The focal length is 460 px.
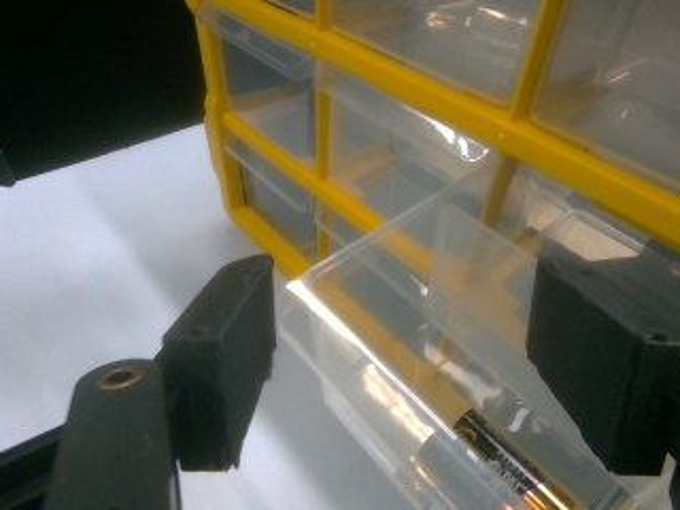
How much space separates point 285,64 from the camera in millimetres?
263

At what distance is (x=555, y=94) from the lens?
16.6 centimetres

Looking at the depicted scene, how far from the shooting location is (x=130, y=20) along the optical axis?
49.0 cm

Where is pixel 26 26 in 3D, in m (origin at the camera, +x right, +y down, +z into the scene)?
(-0.293, -0.214, 0.442)

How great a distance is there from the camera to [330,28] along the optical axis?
0.789 ft

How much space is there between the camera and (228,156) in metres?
0.401

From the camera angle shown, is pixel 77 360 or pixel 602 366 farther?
pixel 77 360

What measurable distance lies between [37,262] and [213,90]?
0.219 m

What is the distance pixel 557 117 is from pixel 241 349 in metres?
0.148

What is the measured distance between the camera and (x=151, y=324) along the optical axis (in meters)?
0.367

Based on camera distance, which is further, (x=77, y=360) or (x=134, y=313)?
(x=134, y=313)

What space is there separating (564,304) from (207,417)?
2.68 inches

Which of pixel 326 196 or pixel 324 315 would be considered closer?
pixel 324 315

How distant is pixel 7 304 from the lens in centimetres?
37.7

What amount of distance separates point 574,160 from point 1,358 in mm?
392

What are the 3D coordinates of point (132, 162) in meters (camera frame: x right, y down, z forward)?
(-0.230, -0.103, 0.523)

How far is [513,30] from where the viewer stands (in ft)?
0.569

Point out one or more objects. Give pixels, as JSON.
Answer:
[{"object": "battery", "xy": [500, 464]}, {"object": "pulled-out clear drawer", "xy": [443, 351]}]
